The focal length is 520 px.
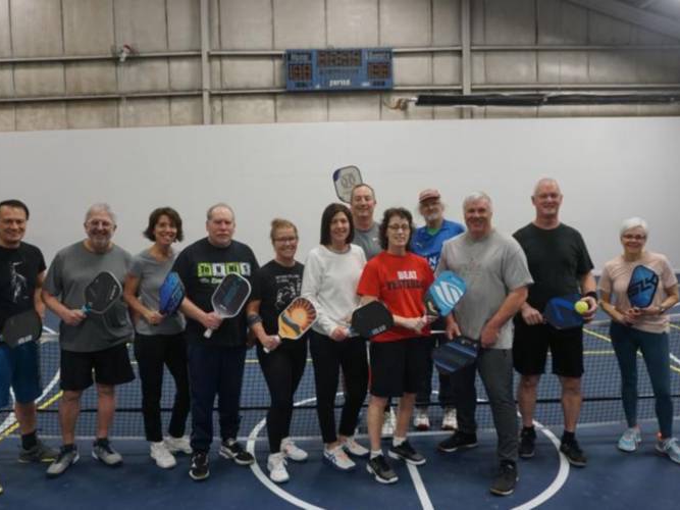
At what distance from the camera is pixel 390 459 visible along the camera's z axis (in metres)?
4.34

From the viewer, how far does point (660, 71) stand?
15.1m

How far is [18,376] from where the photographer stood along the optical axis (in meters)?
4.03

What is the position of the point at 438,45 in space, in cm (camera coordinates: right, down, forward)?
(276, -586, 1459)

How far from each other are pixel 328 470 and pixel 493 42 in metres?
13.8

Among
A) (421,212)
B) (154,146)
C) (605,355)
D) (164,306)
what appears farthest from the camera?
(154,146)

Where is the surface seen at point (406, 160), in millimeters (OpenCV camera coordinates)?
(1801, -2576, 14207)

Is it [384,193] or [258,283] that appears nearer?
[258,283]

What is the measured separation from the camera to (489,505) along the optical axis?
3695 mm

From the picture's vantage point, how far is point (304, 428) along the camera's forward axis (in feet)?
16.9

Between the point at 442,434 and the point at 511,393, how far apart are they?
1.10 m

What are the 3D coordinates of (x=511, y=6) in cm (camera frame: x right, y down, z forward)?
(479, -696, 1469)

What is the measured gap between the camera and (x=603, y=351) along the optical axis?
7.69 m

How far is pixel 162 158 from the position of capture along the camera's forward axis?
13.9 metres

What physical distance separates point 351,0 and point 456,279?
12705 mm

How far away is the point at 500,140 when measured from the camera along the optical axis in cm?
1435

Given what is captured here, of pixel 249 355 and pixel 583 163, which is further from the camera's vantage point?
pixel 583 163

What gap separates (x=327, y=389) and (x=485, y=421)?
1.97 meters

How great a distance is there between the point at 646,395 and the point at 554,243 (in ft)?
7.87

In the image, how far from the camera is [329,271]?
399cm

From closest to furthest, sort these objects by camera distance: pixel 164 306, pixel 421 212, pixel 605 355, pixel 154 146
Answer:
pixel 164 306 → pixel 421 212 → pixel 605 355 → pixel 154 146

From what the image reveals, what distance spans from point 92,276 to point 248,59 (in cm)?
1172

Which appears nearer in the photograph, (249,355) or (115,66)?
(249,355)
